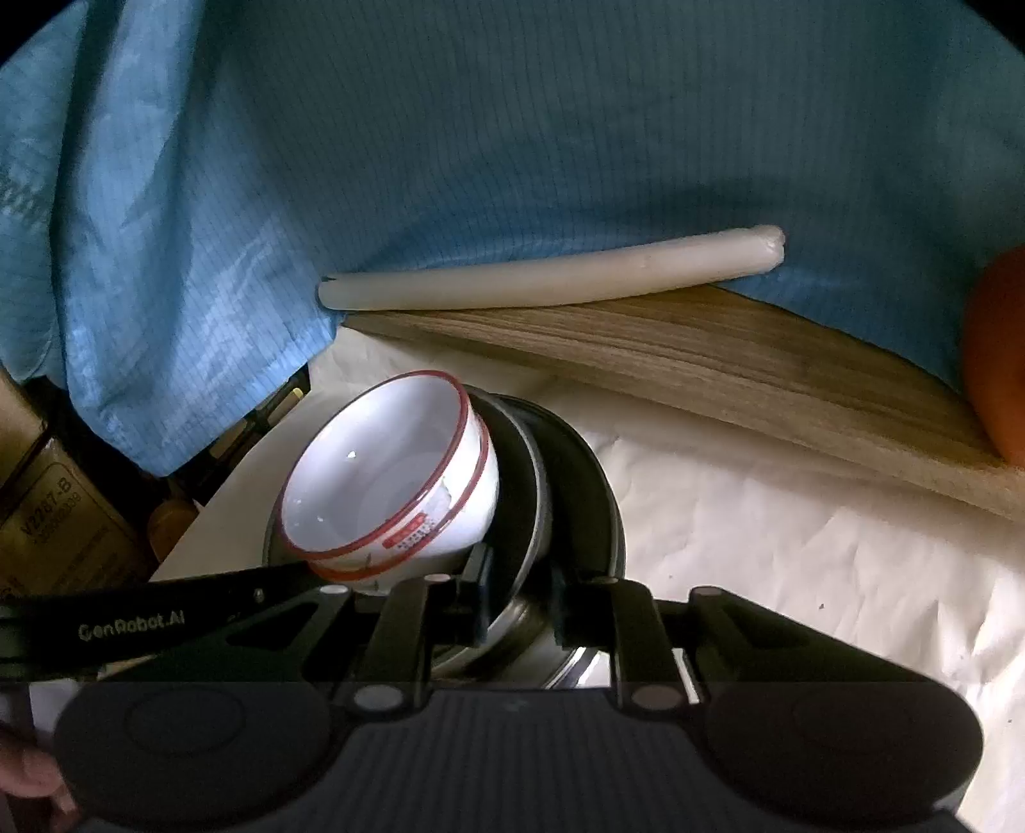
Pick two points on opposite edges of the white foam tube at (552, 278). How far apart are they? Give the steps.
True span ~ 2.0 cm
Endpoints: (550, 258), (556, 306)
Apparent span = sqrt((556 - 550)**2 + (306 - 258)**2) = 48 px
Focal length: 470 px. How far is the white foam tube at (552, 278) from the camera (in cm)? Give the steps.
Depth = focal length * true span / apparent span = 470 * 2.0 / 48 = 19.6 cm
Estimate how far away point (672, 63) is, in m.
0.118
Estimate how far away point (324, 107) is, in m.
0.166
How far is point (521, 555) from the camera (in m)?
0.117
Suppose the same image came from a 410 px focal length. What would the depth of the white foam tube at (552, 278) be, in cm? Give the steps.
Depth = focal length * true span / apparent span = 410 * 2.0 / 48 = 17.1 cm
